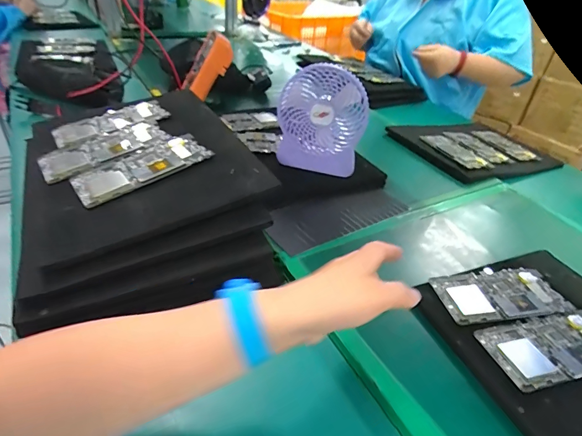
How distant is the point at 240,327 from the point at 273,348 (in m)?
0.031

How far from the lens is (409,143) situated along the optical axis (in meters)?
0.770

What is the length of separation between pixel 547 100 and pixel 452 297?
42.24 inches

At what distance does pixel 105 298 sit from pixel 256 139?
0.414m

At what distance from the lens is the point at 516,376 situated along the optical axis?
1.177 feet

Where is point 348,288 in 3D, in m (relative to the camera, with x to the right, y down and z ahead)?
(0.044, 0.054, 0.282)

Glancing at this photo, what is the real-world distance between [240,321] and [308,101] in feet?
1.271

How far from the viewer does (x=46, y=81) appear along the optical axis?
2.600ft

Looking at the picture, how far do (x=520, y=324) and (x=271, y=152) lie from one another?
1.439 ft

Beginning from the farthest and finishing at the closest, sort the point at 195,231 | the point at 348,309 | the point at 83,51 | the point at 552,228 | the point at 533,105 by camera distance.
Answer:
1. the point at 533,105
2. the point at 83,51
3. the point at 552,228
4. the point at 195,231
5. the point at 348,309

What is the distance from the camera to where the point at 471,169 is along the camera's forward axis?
2.208 ft

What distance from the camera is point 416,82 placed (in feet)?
3.421

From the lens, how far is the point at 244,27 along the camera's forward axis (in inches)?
48.97

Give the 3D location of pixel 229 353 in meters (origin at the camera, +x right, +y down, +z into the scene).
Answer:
(-0.047, 0.104, 0.286)

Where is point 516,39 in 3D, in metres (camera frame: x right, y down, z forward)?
(0.547, -0.434, 0.903)

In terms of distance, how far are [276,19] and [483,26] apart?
0.792 metres

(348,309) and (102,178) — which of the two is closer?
(348,309)

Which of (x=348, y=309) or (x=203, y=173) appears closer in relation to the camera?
(x=348, y=309)

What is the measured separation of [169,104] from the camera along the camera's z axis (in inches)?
22.20

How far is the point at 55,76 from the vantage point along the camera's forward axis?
771mm

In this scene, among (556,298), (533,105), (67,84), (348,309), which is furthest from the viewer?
(533,105)

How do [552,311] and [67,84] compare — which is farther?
[67,84]

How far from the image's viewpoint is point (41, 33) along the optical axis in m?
1.011
